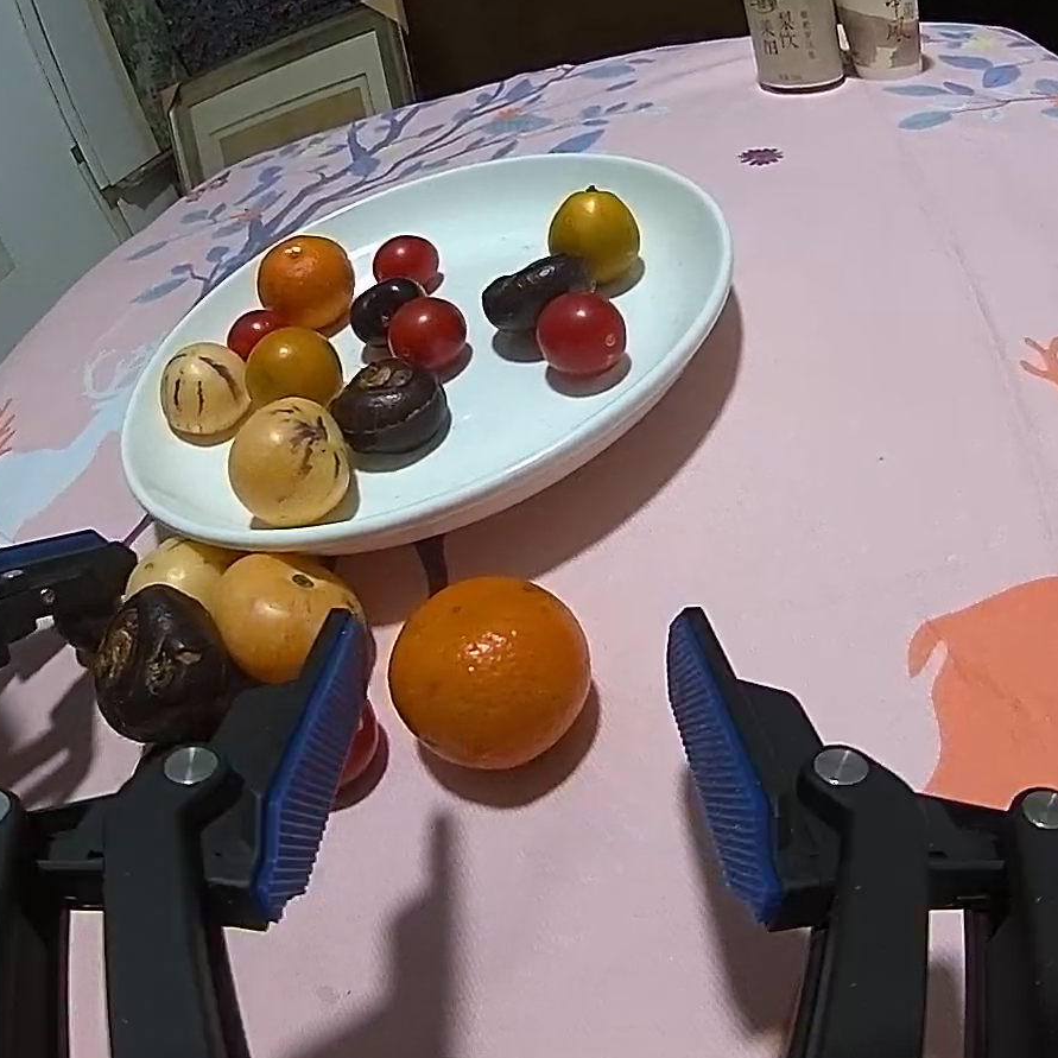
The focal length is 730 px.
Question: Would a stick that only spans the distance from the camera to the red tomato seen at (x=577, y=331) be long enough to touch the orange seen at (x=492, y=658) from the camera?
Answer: yes

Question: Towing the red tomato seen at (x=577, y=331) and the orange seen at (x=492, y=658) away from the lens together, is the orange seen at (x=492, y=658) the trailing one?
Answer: yes

